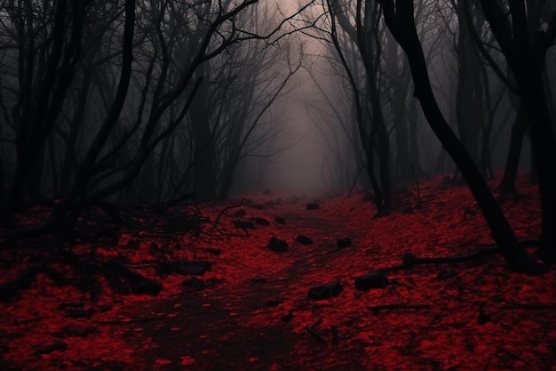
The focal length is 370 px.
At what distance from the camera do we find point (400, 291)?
332 cm

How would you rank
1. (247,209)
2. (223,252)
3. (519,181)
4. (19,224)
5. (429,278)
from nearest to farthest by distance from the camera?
(429,278) < (19,224) < (223,252) < (519,181) < (247,209)

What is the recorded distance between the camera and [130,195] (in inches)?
389

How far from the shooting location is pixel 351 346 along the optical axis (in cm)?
258

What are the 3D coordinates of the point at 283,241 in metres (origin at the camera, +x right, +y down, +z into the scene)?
(0.10, 0.97, 6.45)

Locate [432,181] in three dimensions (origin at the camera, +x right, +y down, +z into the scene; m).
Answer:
(4.73, -0.11, 11.45)

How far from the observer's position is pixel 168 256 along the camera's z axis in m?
5.08

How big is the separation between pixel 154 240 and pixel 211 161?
23.1 ft

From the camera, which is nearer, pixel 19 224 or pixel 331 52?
pixel 19 224

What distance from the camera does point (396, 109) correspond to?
49.4 feet

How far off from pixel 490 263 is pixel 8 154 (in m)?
23.6

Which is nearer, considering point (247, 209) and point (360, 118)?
point (360, 118)

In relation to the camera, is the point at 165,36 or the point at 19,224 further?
the point at 165,36

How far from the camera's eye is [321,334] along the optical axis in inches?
109

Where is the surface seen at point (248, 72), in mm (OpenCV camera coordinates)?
(-1276, -4838, 16016)

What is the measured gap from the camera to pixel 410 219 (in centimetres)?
695

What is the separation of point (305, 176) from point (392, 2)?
70567 millimetres

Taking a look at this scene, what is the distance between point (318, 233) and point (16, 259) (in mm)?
5390

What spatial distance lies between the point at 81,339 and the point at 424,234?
450 centimetres

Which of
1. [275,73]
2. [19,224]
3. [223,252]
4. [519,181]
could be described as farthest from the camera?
[275,73]

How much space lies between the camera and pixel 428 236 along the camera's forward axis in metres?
5.27

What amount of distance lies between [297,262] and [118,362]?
328 centimetres

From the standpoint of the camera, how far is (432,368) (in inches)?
85.9
